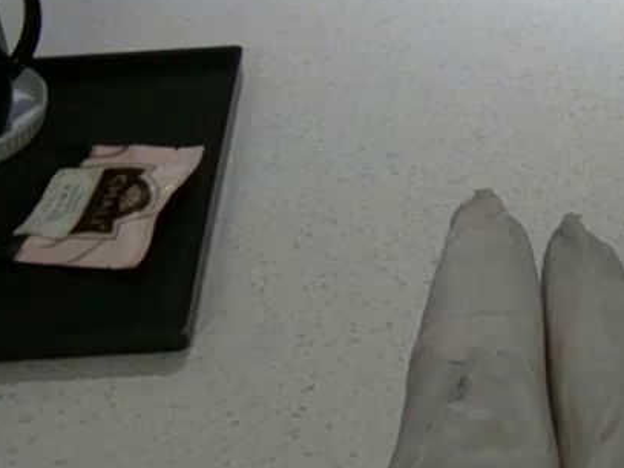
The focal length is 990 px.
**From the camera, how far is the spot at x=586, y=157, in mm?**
508 millimetres.

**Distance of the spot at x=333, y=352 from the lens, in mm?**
425 millimetres.

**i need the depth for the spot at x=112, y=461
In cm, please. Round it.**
39 centimetres.

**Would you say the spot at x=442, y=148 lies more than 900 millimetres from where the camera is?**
No.

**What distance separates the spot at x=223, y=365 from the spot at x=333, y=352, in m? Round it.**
0.05 metres.

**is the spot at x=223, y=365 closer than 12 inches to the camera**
No.

